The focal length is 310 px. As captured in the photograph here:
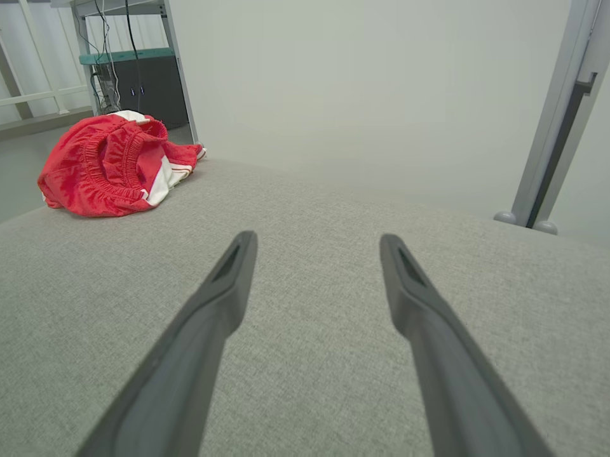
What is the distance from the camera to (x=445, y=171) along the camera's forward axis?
0.632 metres

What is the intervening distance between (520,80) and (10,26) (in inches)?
123.30

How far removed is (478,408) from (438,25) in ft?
2.148

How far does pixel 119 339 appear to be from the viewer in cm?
22.6

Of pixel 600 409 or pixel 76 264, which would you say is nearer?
pixel 600 409

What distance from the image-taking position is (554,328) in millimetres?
206

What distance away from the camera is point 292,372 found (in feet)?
0.633

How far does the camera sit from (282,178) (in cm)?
50.1

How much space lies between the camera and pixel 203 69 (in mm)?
949

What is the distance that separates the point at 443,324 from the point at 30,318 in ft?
1.039

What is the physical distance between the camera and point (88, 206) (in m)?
0.382

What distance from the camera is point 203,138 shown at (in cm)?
109.6

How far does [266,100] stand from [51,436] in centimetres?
82.1

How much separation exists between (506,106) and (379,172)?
0.285 metres

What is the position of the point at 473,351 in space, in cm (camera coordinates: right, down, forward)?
(3.6, 2.6, 6.4)

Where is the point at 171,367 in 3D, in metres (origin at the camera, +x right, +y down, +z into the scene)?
(-0.026, 0.027, 0.062)

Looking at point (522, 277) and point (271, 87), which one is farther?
point (271, 87)

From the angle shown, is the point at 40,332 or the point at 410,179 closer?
the point at 40,332

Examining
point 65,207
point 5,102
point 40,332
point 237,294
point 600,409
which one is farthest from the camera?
point 5,102

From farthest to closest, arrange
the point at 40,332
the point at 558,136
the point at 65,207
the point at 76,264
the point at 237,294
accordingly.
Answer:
the point at 558,136 → the point at 65,207 → the point at 76,264 → the point at 40,332 → the point at 237,294

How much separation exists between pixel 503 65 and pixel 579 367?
513 mm

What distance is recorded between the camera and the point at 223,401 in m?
0.183

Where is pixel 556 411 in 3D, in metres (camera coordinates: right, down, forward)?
(0.139, 0.102, 0.158)
